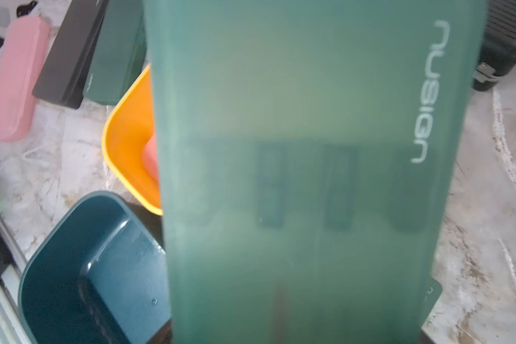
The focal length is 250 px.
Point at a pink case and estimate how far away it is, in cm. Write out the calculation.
Location: (8, 119)
Edges: (4, 140), (30, 16)
Size in the image = sqrt((30 - 4)^2 + (140 - 16)^2) = 127 px
Physical size: about 22.1 cm
Distance from the camera = focal length * physical size / size in the image = 250 * 22.1 / 127 = 43.5 cm
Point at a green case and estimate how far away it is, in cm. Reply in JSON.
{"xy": [119, 55], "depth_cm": 38.2}
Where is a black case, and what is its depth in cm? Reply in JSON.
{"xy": [64, 74], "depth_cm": 39.5}
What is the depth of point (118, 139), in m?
0.316
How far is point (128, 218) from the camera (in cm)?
34.4
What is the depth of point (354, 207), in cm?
6.2
